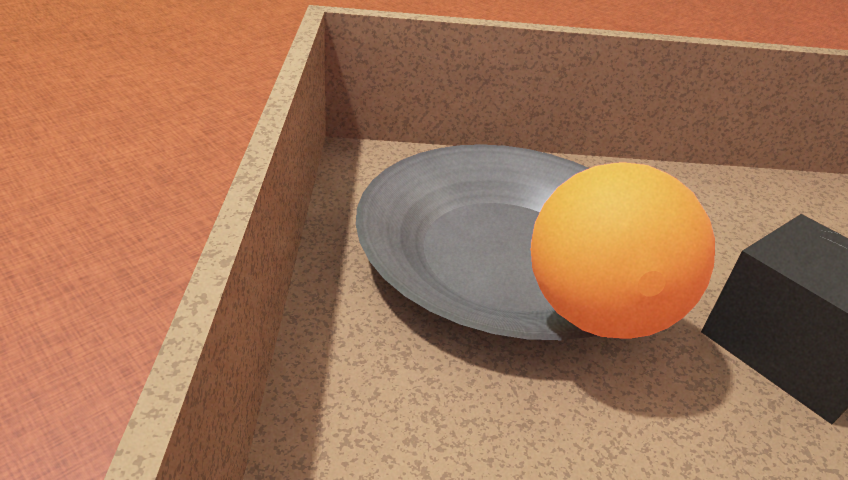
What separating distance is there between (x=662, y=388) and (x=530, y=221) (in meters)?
0.104

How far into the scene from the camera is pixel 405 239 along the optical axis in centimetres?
28.1

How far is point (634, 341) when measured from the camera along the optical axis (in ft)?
0.839

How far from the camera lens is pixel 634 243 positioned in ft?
0.629

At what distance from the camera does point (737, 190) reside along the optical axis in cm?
35.8

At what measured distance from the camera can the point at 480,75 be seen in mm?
344

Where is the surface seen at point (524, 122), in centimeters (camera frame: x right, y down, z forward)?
(5.8, -6.8, 36.2)

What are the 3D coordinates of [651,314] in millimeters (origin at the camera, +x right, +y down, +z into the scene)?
(72, 24, 200)

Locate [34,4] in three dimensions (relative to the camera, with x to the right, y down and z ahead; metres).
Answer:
(-0.309, -0.187, 0.499)

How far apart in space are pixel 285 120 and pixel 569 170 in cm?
15.7

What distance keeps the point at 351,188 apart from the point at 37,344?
155 millimetres

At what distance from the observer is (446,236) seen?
29.4cm

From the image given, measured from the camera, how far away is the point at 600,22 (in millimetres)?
585

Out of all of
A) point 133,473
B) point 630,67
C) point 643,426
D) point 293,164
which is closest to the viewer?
point 133,473

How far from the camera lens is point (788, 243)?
0.797 feet

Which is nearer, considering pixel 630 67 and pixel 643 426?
pixel 643 426

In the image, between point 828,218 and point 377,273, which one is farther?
point 828,218

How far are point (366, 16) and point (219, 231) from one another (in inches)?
7.46

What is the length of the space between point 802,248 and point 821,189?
157mm

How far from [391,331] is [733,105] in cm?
24.4

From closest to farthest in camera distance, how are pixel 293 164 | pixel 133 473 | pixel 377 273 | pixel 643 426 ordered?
1. pixel 133 473
2. pixel 643 426
3. pixel 293 164
4. pixel 377 273

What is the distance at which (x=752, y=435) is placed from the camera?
0.734 ft

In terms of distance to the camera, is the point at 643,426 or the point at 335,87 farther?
the point at 335,87
